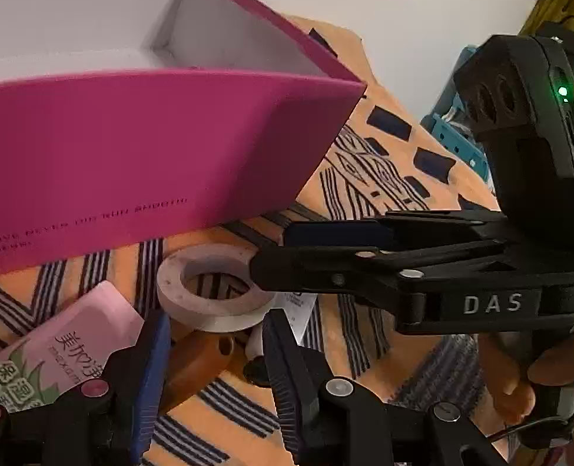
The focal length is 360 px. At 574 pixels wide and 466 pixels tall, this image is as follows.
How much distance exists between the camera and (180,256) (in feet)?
0.596

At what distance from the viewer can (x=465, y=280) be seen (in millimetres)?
103

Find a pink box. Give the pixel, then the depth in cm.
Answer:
(50, 160), 10.8 cm

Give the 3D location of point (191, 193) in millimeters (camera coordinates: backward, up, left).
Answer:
(-178, 20, 48)

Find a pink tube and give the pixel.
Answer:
(2, 378)

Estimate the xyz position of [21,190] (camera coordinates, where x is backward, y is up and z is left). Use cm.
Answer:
(-10.9, 1.6, 9.8)

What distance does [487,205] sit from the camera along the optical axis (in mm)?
416

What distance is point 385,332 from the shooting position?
0.219m

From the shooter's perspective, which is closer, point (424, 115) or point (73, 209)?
point (73, 209)

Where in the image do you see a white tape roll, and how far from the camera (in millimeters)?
(211,286), 188 millimeters

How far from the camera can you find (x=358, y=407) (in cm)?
7.4

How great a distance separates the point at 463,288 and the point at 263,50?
21.6cm

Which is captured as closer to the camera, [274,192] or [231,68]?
[274,192]

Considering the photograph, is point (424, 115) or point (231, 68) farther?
point (424, 115)

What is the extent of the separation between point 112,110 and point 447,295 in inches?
4.96

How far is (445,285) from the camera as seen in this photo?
10.4cm

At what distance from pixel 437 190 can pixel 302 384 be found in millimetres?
353

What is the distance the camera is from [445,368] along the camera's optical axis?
0.219 meters

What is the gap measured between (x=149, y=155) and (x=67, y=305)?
81 mm

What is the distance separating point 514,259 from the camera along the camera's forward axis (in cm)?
11.6
